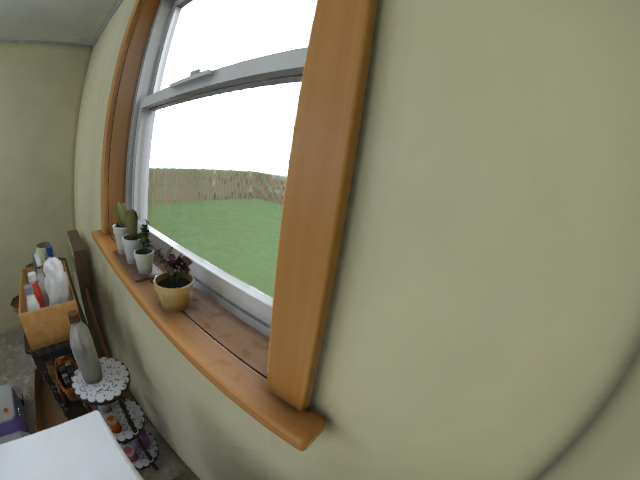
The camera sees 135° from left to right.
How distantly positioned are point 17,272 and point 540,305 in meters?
2.91

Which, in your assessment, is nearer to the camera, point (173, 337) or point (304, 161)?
point (304, 161)

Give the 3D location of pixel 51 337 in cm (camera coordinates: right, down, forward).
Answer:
(-109.0, 39.6, 65.8)

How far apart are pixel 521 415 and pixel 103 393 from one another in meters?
1.17

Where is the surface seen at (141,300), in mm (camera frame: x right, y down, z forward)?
(-394, 133, 498)

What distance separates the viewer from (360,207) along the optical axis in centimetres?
25.5

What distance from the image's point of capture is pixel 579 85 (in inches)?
4.81

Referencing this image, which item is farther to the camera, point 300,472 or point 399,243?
point 300,472

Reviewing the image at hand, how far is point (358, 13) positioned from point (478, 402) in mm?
407

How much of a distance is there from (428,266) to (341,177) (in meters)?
0.11

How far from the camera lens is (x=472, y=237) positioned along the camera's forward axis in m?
0.20

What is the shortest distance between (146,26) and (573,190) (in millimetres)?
1243

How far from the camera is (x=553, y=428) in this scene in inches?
6.19

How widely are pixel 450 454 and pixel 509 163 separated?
323 mm

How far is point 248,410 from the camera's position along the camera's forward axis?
0.32 meters

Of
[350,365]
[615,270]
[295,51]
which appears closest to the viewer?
[615,270]

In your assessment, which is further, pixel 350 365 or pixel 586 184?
pixel 350 365

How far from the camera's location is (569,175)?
14.6 cm

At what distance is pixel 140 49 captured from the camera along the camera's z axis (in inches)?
26.27

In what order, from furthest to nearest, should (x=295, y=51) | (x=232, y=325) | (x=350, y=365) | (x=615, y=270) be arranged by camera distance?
(x=232, y=325)
(x=295, y=51)
(x=350, y=365)
(x=615, y=270)

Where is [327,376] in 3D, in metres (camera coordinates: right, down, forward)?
(0.009, 0.170, 0.309)

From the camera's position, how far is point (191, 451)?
30.82 inches

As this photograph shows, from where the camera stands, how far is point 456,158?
0.654 ft
